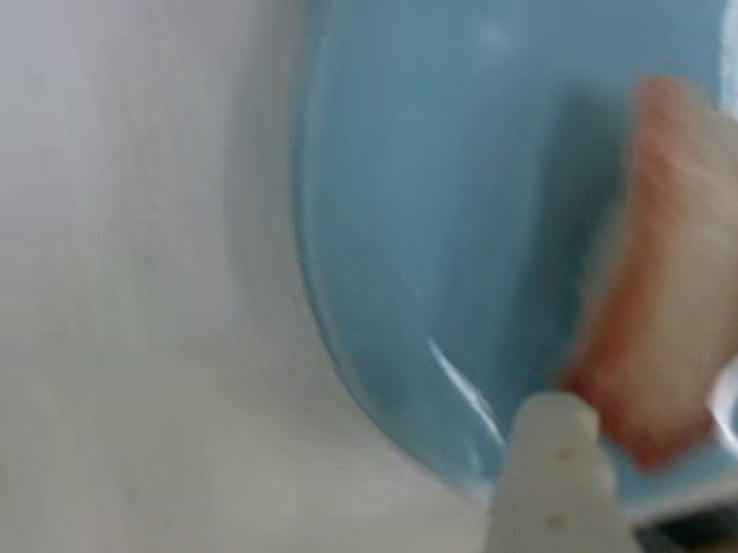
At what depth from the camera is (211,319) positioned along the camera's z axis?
0.547 ft

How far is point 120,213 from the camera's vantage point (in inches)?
5.94

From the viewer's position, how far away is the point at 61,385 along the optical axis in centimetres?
16.2

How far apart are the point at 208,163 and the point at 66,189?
28 mm

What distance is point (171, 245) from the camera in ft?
0.516

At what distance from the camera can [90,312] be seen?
0.157 m

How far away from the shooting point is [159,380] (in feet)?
0.553

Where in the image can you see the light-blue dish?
[462,230]

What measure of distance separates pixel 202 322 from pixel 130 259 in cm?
2.1

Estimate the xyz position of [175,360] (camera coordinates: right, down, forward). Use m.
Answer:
(-0.049, 0.020, 0.168)

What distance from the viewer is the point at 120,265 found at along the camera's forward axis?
0.155 metres

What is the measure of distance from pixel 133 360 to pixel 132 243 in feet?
0.090

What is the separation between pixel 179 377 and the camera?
0.170 metres

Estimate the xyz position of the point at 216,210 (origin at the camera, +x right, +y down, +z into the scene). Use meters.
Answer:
(-0.037, -0.013, 0.158)
